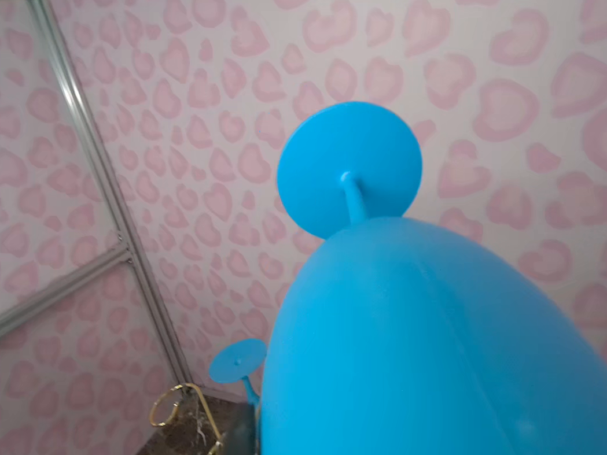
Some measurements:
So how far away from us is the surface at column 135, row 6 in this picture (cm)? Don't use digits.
Sixty-eight centimetres
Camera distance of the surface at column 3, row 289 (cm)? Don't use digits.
Sixty-nine centimetres
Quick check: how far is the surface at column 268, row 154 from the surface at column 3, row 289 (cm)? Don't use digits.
Fifty-seven centimetres
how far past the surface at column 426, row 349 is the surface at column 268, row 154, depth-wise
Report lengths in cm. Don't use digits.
Sixty-one centimetres
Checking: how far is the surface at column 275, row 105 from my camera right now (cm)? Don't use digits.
Sixty-four centimetres
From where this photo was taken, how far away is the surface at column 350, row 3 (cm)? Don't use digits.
Fifty-three centimetres
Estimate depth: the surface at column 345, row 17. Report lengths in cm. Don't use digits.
Fifty-four centimetres
